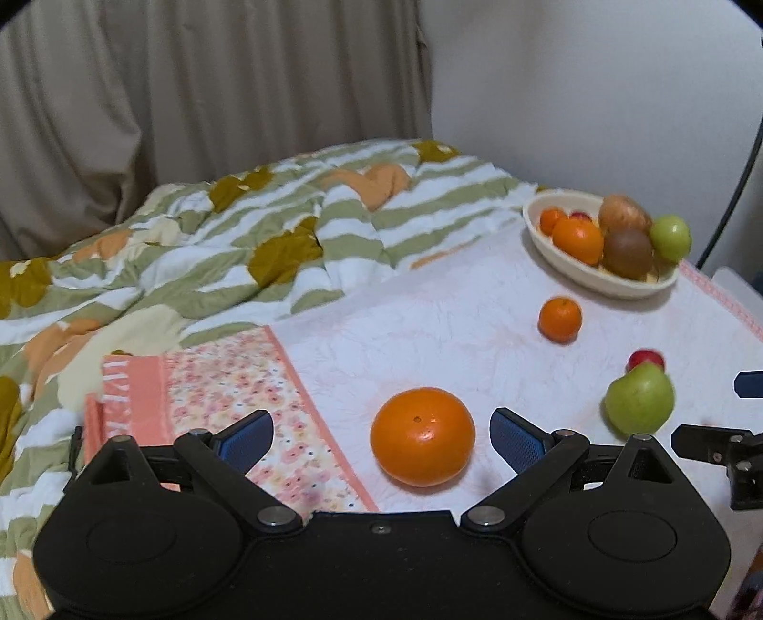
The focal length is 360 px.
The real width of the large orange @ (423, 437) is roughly 2 inches.
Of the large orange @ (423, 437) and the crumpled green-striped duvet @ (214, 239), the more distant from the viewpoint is the crumpled green-striped duvet.
